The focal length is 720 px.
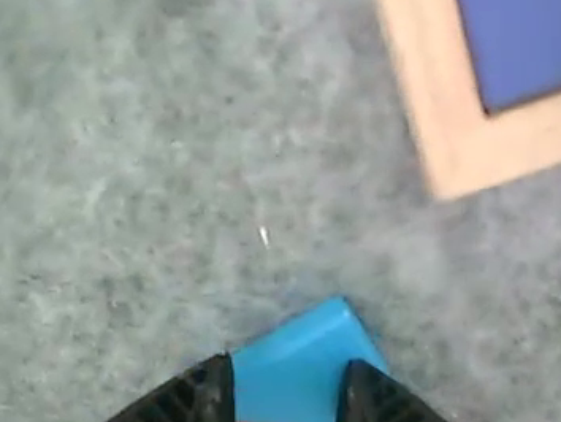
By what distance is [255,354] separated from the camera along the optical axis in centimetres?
12.0

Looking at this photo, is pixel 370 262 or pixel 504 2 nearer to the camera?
pixel 504 2

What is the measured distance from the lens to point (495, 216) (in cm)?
11.7

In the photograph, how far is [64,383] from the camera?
0.423 ft

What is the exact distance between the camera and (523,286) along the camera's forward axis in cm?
12.2

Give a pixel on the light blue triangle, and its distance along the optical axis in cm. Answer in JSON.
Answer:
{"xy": [305, 338], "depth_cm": 11.9}

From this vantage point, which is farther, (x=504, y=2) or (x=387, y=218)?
(x=387, y=218)

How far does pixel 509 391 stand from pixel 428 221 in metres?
0.04

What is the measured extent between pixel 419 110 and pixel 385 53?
0.01m

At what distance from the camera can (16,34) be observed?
106 mm

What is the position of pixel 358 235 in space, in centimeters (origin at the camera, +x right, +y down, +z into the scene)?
(1.3, 0.4, 11.9)

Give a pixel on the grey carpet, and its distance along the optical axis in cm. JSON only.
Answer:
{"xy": [3, 124], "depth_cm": 11.1}

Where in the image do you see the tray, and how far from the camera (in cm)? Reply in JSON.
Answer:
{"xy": [415, 59], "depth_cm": 9.9}

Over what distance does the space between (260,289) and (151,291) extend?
1.9 centimetres

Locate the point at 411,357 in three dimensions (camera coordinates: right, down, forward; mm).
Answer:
(23, 26, 127)

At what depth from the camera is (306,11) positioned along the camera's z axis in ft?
0.35

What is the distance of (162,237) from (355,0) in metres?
0.05

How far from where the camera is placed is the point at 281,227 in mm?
118

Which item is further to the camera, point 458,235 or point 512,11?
point 458,235

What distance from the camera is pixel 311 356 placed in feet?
0.39
